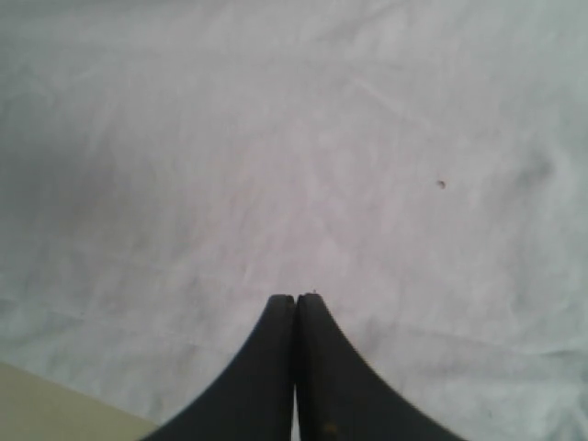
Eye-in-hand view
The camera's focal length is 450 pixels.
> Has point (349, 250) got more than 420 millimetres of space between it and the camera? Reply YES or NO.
NO
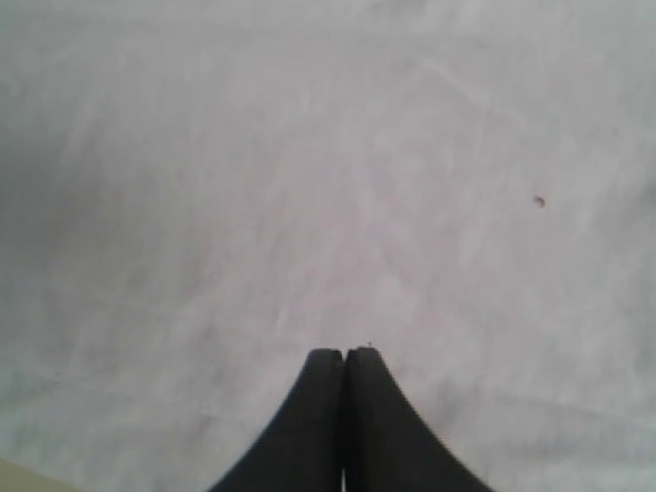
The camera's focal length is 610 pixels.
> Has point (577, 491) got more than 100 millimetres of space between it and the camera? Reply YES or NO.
YES
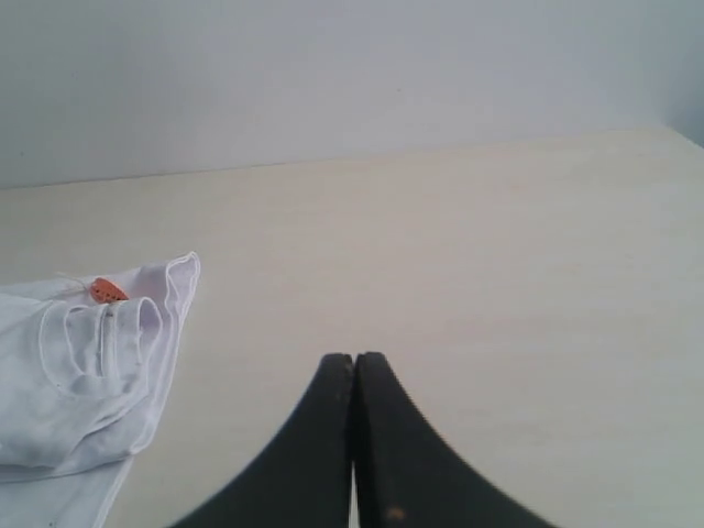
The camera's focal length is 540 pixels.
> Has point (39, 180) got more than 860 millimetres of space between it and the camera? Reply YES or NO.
NO
